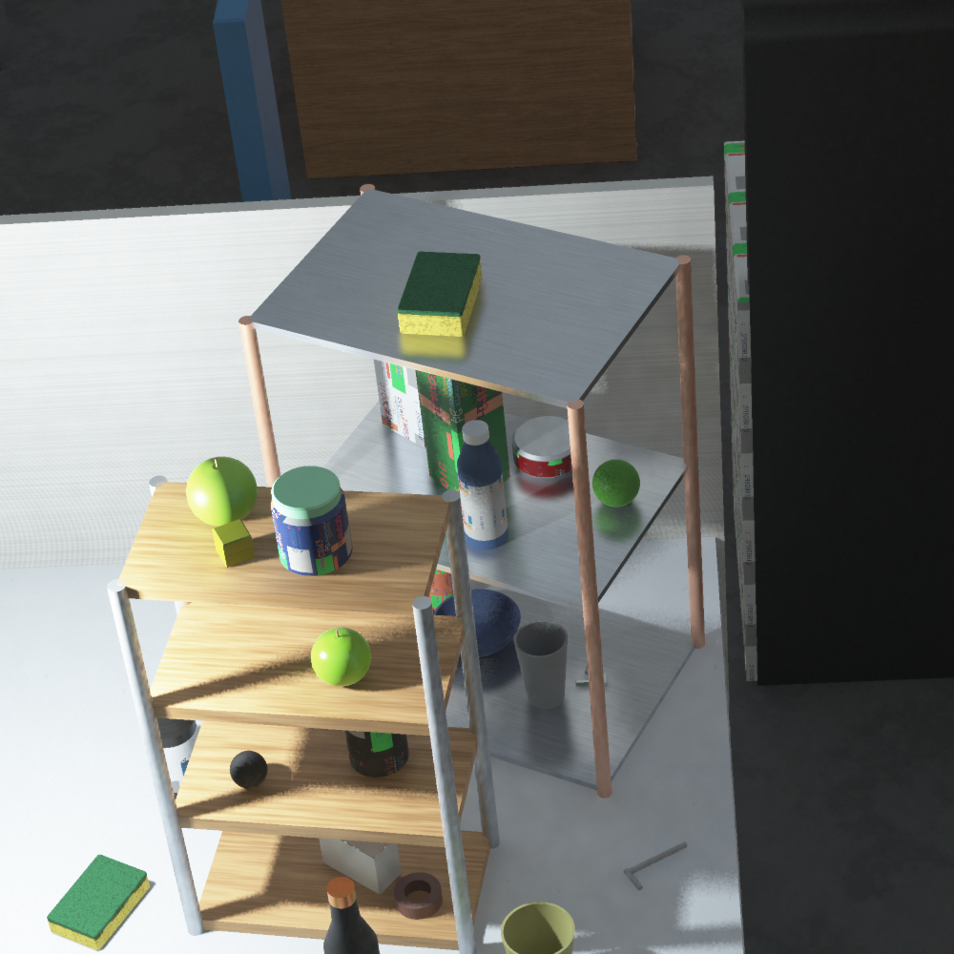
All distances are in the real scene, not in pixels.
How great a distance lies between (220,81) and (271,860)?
2997 millimetres

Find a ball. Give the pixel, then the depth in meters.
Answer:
(248, 769), 2.970 meters

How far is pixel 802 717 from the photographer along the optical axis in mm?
4193

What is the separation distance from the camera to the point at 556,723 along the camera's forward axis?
3.295m

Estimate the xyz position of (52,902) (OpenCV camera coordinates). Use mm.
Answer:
(-505, 506, 3151)

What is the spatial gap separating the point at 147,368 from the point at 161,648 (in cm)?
37.3

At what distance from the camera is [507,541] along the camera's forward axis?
10.216 feet

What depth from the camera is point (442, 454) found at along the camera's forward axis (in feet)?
10.371

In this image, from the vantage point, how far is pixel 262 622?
2.947 m

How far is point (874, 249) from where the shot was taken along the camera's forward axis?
369.4 centimetres

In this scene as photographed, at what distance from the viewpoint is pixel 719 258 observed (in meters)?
5.158

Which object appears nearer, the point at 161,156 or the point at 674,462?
the point at 674,462

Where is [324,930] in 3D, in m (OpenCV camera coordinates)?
(-0.176, 0.525, 3.061)

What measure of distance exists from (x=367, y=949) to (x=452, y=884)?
0.140m

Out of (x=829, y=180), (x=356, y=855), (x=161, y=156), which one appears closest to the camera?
(x=356, y=855)

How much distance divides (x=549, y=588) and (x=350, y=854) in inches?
15.33

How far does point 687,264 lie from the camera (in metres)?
3.003

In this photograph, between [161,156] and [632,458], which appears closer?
[632,458]
